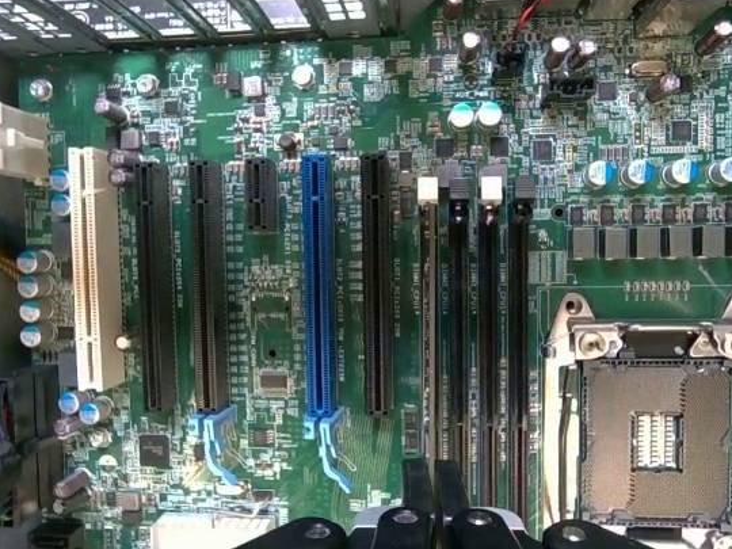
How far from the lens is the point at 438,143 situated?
18.7cm

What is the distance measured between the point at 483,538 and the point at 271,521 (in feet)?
0.421

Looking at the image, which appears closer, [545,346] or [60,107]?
[545,346]

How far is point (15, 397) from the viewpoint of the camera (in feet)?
0.625

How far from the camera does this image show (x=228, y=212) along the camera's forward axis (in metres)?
0.198

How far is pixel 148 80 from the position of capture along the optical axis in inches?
7.82

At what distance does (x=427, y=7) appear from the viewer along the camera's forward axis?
0.606 ft

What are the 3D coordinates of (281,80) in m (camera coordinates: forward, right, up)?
(0.193, -0.030, 0.070)

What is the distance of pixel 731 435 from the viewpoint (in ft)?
0.579

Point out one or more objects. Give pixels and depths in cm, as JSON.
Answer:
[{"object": "motherboard", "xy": [279, 336], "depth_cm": 19.8}, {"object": "bare processor socket", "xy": [655, 437], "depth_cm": 18.0}]

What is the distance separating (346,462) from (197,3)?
164 millimetres

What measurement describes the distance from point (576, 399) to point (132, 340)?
0.525 ft

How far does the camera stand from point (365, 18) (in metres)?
0.175

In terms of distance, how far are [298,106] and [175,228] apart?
6.4cm

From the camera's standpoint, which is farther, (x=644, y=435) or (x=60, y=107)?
(x=60, y=107)

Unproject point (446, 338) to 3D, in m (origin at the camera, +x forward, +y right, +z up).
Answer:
(0.188, 0.029, -0.022)

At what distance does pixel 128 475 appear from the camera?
0.208 metres
